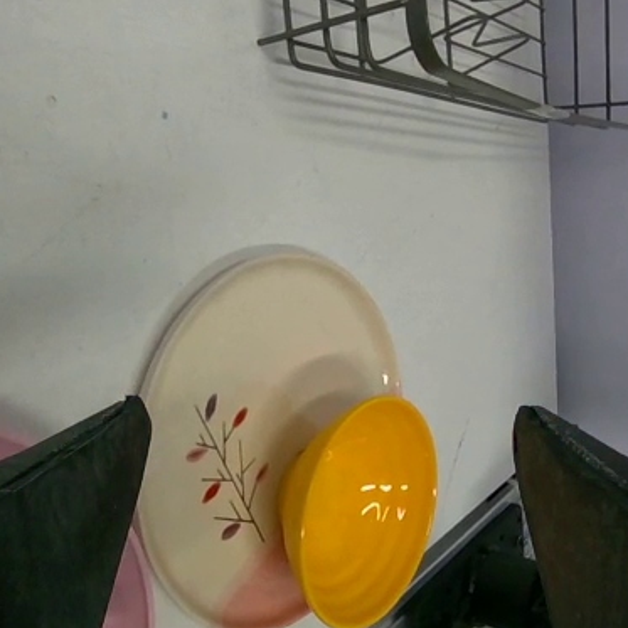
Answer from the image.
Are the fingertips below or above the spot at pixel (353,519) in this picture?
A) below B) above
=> B) above
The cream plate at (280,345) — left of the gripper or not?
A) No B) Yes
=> B) Yes
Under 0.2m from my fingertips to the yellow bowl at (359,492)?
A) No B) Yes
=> A) No
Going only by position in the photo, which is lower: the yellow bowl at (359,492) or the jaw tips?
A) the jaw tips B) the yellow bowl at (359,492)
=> B) the yellow bowl at (359,492)
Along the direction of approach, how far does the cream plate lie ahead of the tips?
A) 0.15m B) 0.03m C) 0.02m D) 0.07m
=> A) 0.15m
